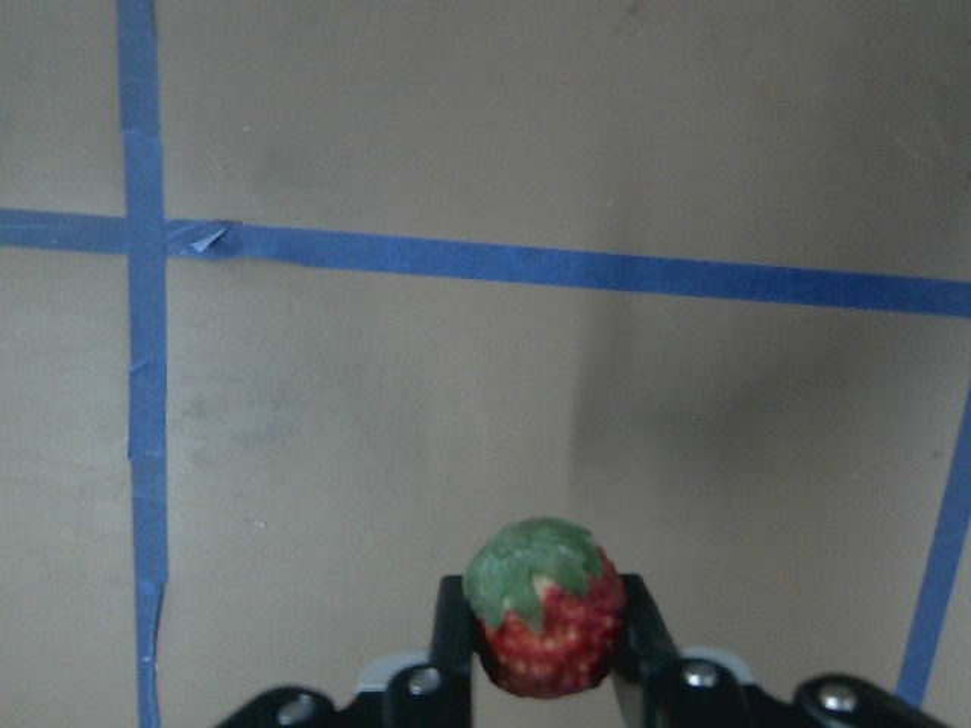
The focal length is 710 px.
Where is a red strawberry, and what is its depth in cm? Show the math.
Pixel: (543, 590)
Opposite edges: (525, 520), (569, 692)
Size in the image = sqrt((569 - 525)^2 + (692 - 520)^2) = 178 px
Real size ≈ 3.3 cm
Distance from the camera = focal length * real size / size in the image = 710 * 3.3 / 178 = 13.2 cm
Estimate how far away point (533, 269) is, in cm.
19.0
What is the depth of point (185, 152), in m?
0.182
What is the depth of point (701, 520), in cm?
20.8
